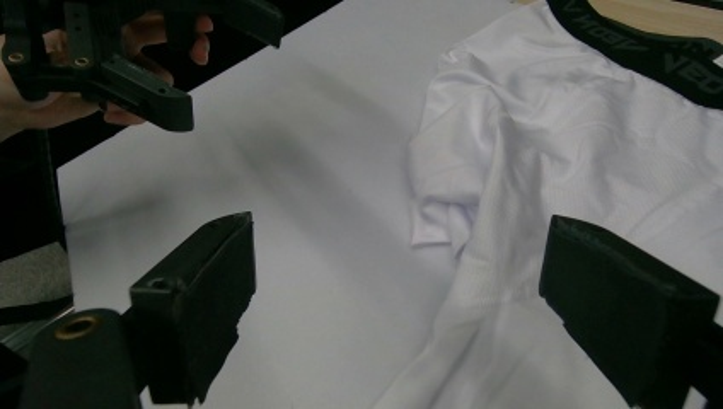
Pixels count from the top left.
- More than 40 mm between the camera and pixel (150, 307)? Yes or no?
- yes
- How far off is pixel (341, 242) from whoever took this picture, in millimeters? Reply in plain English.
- From the viewpoint of this photo, pixel (341, 242) is 265 mm away.
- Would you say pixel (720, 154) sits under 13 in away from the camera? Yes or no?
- yes
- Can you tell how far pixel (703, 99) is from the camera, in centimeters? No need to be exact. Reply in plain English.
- The distance between the lens and pixel (703, 99) is 25 cm.
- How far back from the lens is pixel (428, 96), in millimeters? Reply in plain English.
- Pixel (428, 96) is at a depth of 332 mm.
